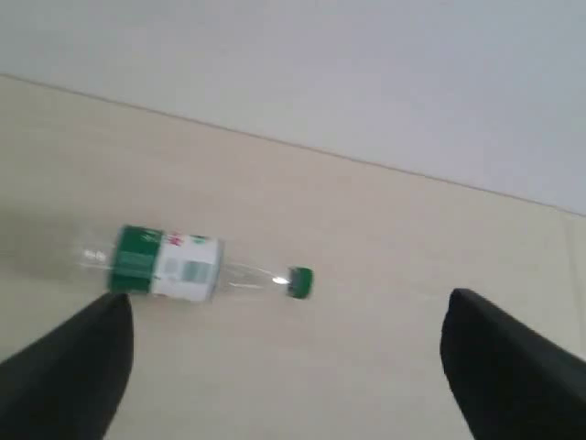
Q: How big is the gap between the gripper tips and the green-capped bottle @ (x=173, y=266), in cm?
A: About 30.3 cm
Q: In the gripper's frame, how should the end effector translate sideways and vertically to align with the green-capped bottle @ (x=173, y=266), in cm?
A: 10.2 cm to the left and 12.3 cm down
